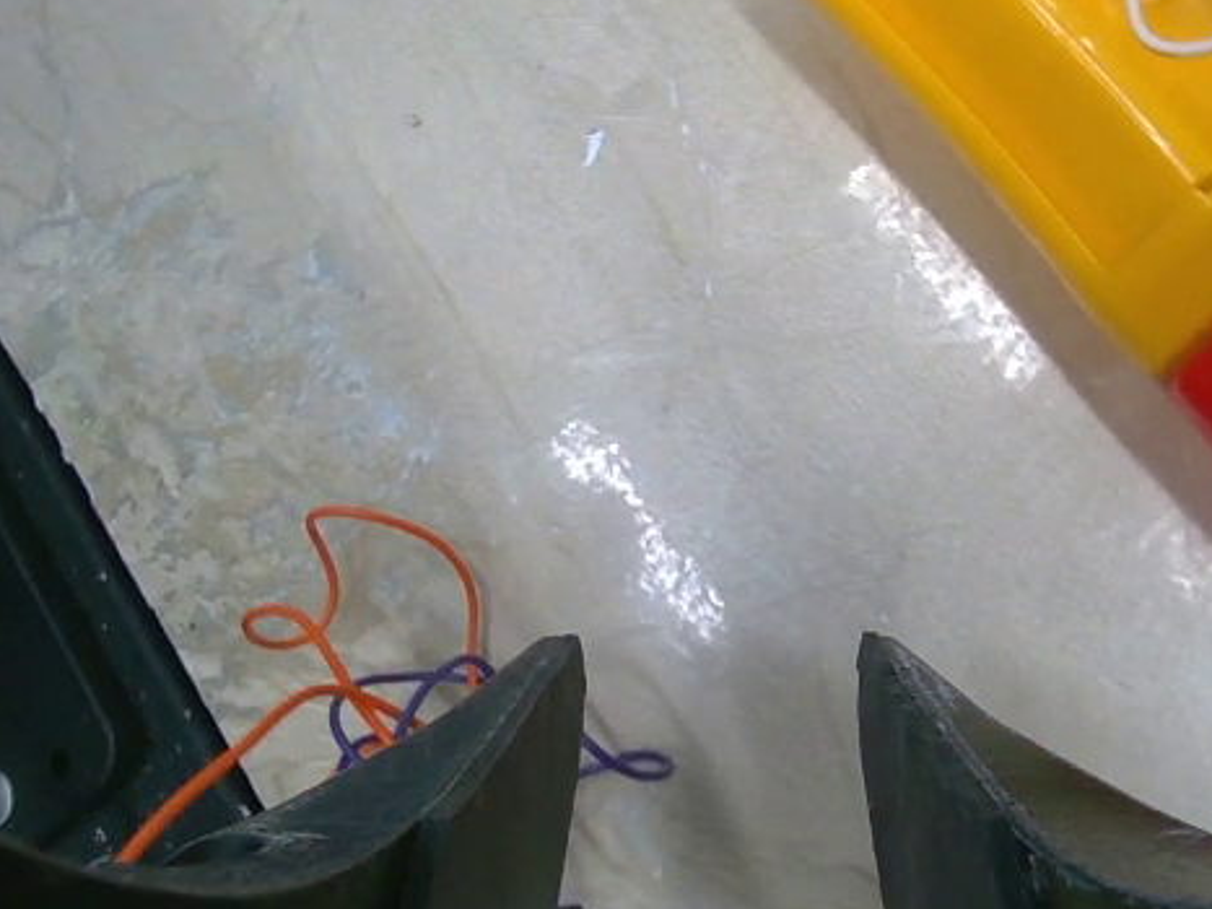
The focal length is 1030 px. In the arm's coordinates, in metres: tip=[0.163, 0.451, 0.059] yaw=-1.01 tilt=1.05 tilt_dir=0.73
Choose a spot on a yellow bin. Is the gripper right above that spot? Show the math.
Yellow bin: at (1166, 180)
Spot straight below the gripper: (782, 665)
Error right in the image ≈ 0.064 m
Error up in the image ≈ 0.063 m
Image right, in the arm's axes = (cos(yaw), sin(yaw)) = (cos(-1.01), sin(-1.01)) = (0.532, -0.847)
Image up, in the arm's axes = (-sin(yaw), cos(yaw)) = (0.847, 0.532)
Move = error right × image right + error up × image up = 0.064 × (0.532, -0.847) + 0.063 × (0.847, 0.532) = (0.087, -0.021) m
Goal = tip + move = (0.163, 0.451) + (0.087, -0.021) = (0.250, 0.430) m
Distance to move = √(0.087² + (-0.021)²) = 0.089 m
Lined up (within 0.02 m)? 0.089 ≥ 0.02, so no
